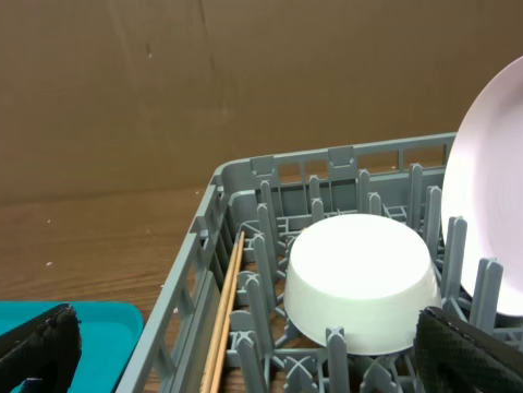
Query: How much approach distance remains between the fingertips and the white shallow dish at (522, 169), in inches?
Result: Looks like 6.9 in.
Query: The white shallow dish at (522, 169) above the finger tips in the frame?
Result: Yes.
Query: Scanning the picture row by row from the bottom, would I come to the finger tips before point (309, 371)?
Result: No.
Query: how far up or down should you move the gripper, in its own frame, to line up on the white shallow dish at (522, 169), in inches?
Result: Shift 0.8 in down.
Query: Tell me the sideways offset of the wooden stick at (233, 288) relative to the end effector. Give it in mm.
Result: My estimate is 14 mm to the left.
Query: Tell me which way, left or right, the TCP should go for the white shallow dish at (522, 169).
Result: The white shallow dish at (522, 169)? right.
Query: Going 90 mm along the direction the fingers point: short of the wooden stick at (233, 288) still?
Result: Yes.
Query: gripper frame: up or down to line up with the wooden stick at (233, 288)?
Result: The gripper should go down.
